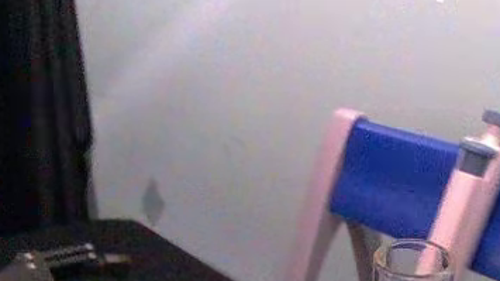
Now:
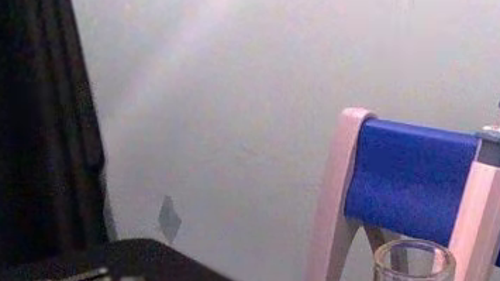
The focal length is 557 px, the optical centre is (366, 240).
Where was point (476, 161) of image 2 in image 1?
[458, 170]
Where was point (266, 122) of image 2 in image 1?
[258, 115]
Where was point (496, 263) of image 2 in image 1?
[471, 267]
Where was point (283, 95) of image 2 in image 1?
[277, 90]
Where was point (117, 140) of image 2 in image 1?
[107, 121]
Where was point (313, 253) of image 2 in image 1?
[296, 245]
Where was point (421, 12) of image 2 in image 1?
[416, 23]
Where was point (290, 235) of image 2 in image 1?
[274, 227]
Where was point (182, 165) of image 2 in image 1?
[171, 151]
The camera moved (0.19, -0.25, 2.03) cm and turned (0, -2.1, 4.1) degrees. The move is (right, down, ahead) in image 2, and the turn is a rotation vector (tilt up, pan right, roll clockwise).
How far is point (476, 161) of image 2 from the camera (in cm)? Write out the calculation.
Same point in image 1: (458, 170)
Lens distortion: small
Without the rotation = (458, 170) rotated by (0, 2.1, -4.1) degrees = (474, 162)
Disparity in x = 474 - 476 = -2 px, too small to triangulate
Estimated depth ≈ 28.1 cm
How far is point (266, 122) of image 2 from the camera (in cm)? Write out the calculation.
Same point in image 1: (258, 115)
Lens distortion: small
Without the rotation = (258, 115) rotated by (0, 2.1, -4.1) degrees = (270, 123)
Disparity in x = 270 - 266 = 4 px, too small to triangulate
Estimated depth ≈ 62.3 cm
